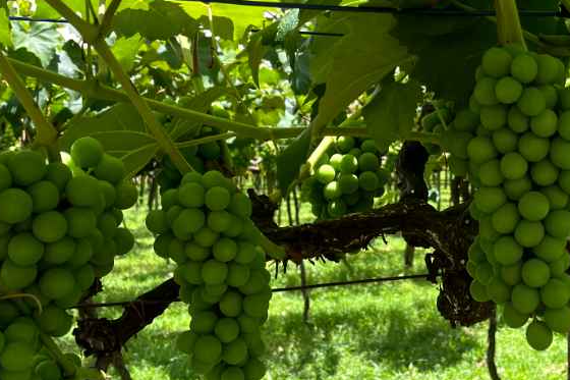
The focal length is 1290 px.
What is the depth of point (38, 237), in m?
0.87
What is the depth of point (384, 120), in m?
1.01
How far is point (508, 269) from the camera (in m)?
0.86
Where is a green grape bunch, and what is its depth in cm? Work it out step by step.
Position in the image: (527, 182)
Edge pixels: (529, 53), (529, 344)
Span in pixels = 344 - 53 = 291 px
Actual span ~ 19.2 cm
Distance = focal length * actual span / span in pixels = 1290 * 19.2 / 291 = 85.1 cm
